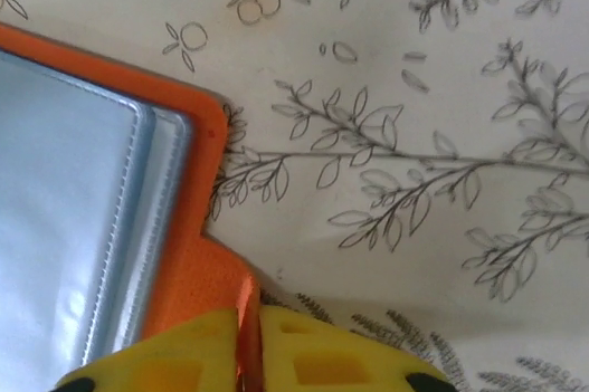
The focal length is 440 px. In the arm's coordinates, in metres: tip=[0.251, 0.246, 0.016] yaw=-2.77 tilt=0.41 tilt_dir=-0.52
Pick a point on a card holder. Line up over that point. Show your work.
Card holder: pixel (25, 158)
Where the gripper would land: (253, 321)
Gap right in the image ≈ -0.054 m
Gap up in the image ≈ 0.036 m
Image right, in the arm's axes = (cos(yaw), sin(yaw)) = (cos(-2.77), sin(-2.77)) = (-0.932, -0.363)
Image up, in the arm's axes = (-sin(yaw), cos(yaw)) = (0.363, -0.932)
Move = gap right × image right + gap up × image up = -0.054 × (-0.932, -0.363) + 0.036 × (0.363, -0.932) = (0.063, -0.014) m
Goal = tip + move = (0.251, 0.246) + (0.063, -0.014) = (0.314, 0.232) m
Distance to move = √(0.063² + (-0.014)²) = 0.065 m
Lined up to begin with (within 0.02 m)? 0.065 ≥ 0.02, so no
